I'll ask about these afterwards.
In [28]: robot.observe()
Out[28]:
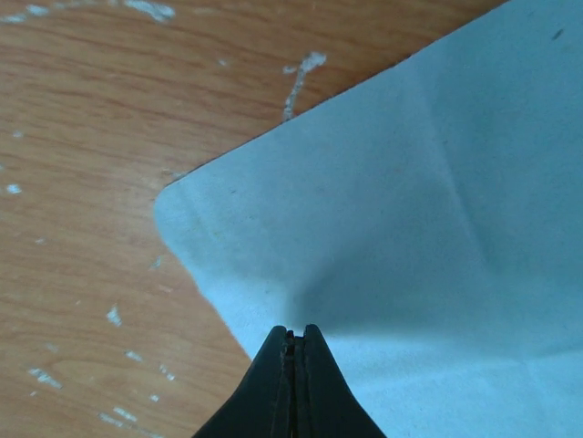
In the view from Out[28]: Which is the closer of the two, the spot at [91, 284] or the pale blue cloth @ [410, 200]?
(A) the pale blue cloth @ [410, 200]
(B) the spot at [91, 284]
A
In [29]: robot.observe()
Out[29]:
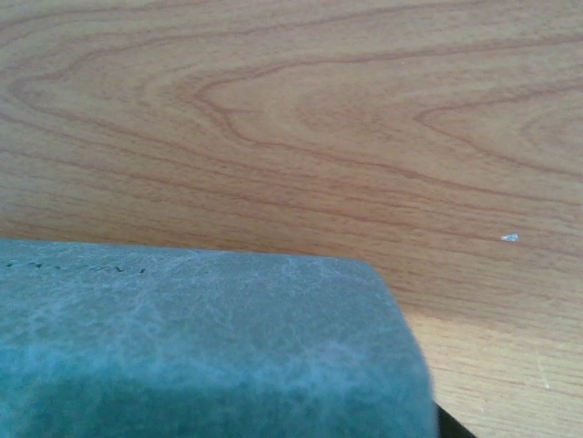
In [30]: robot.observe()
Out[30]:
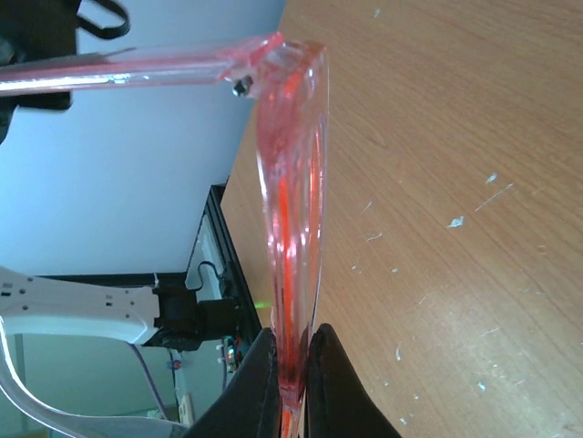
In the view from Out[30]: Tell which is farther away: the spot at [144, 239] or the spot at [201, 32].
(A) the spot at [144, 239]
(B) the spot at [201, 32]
A
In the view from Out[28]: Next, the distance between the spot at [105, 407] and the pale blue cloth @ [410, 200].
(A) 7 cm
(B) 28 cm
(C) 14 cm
C
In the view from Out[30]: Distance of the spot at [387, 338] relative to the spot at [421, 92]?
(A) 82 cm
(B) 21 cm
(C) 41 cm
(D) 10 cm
B
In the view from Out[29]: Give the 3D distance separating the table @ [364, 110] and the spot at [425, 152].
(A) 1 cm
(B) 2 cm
B
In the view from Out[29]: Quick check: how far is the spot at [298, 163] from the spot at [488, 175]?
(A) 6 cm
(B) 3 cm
A
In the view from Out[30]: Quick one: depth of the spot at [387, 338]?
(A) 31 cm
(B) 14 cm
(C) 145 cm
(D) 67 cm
A
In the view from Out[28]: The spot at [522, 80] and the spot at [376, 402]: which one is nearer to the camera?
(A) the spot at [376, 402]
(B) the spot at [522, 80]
B
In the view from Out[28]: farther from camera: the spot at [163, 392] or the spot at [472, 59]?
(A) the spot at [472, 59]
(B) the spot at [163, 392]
B
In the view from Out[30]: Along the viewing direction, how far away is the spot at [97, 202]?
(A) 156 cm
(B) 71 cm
B
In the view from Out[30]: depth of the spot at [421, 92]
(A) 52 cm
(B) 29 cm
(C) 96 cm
B
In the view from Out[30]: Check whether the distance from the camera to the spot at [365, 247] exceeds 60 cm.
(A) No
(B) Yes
A
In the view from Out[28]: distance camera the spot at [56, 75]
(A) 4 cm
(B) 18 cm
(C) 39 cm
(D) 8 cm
D
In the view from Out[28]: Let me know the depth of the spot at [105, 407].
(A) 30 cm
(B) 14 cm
B
